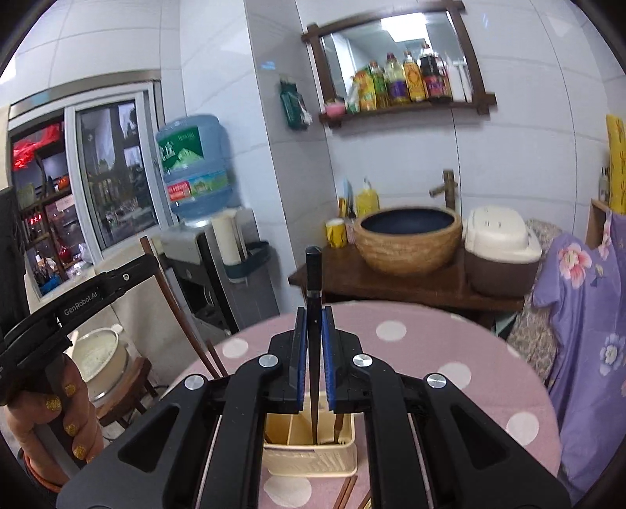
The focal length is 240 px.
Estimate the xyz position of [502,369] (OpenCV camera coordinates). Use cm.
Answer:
(36.2, 22.3, 31.4)

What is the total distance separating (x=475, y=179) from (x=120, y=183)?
4.974 ft

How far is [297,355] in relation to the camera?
0.080 meters

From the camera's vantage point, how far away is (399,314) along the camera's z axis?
1.833 ft

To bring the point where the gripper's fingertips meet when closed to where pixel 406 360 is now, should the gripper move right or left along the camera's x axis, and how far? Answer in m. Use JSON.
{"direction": "right", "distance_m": 0.184}

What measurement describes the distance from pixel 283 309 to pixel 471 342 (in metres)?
0.838

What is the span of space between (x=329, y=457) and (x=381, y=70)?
112.0cm

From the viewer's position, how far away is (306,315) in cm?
11.5

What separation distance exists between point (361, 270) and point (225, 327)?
570 millimetres

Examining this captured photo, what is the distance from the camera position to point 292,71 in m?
0.805

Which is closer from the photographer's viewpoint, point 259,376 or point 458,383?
point 259,376

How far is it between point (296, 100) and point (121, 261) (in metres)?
0.944

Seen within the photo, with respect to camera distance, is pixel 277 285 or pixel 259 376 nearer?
pixel 259 376

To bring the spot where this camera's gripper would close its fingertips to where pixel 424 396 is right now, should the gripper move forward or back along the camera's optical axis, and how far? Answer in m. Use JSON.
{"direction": "back", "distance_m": 0.071}

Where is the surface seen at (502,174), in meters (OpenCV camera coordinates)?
(0.755, -0.314, 0.703)

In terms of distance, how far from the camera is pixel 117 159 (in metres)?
0.747

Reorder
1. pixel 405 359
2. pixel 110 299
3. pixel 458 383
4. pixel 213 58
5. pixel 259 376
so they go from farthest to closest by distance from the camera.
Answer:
pixel 213 58, pixel 405 359, pixel 458 383, pixel 110 299, pixel 259 376

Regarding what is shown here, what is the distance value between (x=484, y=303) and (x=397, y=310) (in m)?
0.250

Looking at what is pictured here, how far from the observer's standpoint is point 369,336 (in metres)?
0.514

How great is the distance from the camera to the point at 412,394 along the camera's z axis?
2.45 inches

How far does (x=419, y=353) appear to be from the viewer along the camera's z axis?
0.429 metres

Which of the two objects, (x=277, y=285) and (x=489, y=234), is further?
(x=277, y=285)

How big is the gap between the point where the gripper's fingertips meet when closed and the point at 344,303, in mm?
540

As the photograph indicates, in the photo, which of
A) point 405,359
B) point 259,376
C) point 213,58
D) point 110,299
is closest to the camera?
point 259,376

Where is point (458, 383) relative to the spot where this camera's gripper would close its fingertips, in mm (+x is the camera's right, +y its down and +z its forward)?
(261, 200, 202)

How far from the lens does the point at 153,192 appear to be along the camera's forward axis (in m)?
0.876

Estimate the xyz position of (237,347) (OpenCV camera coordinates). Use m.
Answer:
(-0.193, 0.237, 0.553)
